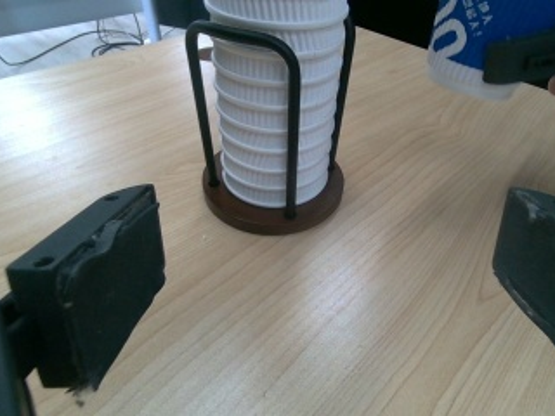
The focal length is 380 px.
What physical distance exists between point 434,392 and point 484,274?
3.61 inches

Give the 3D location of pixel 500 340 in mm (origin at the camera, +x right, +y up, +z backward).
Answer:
(125, -75, -202)

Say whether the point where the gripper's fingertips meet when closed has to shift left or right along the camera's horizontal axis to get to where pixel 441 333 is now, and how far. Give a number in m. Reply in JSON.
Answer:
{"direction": "right", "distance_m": 0.074}

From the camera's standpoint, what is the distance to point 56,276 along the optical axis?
6.5 cm

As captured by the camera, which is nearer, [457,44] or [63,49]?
[457,44]

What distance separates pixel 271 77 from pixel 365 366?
159 millimetres

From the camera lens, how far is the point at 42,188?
0.956 feet

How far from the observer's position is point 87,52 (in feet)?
6.413

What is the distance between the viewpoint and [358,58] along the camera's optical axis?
49.9cm

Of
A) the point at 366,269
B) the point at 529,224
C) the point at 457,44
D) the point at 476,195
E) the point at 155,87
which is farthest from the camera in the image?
the point at 155,87

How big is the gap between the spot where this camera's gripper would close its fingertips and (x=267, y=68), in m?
0.116

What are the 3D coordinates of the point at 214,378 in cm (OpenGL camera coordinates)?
(-3.1, -8.4, -18.8)

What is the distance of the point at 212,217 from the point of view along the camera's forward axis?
0.271 meters

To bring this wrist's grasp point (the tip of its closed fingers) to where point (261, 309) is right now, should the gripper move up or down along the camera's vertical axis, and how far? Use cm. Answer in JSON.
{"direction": "down", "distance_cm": 5.6}

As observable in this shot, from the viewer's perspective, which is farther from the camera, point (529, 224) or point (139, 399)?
point (139, 399)

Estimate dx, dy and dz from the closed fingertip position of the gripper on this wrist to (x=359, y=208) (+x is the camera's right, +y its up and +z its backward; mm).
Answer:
(44, 1, -169)

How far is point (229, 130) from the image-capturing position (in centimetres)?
23.8

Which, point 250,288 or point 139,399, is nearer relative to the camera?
point 139,399

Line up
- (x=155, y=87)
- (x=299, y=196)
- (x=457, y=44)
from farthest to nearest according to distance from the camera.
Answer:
1. (x=155, y=87)
2. (x=299, y=196)
3. (x=457, y=44)

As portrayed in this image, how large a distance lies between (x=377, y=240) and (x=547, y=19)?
0.156 m

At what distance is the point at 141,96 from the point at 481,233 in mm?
348

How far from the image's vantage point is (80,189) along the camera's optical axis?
291mm

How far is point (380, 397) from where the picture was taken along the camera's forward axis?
0.180 m

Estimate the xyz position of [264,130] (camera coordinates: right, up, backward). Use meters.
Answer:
(-0.007, 0.045, -0.221)

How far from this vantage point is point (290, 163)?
226mm

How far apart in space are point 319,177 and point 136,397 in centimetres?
16.8
